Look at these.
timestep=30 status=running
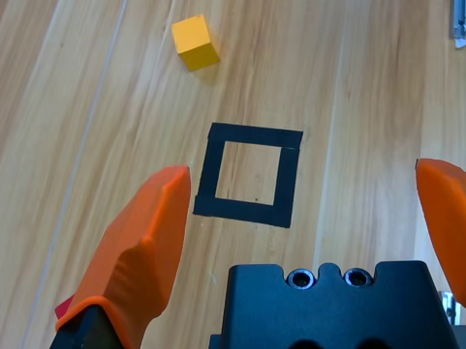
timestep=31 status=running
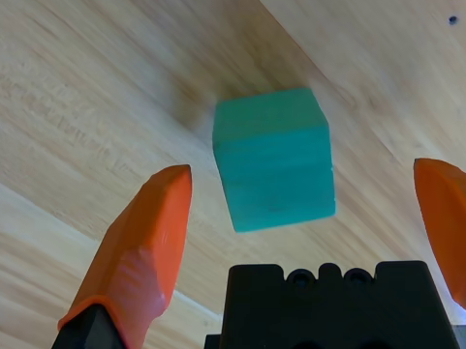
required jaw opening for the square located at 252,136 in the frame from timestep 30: 0.100 m
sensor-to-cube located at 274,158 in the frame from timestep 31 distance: 0.132 m
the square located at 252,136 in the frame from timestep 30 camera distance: 0.410 m
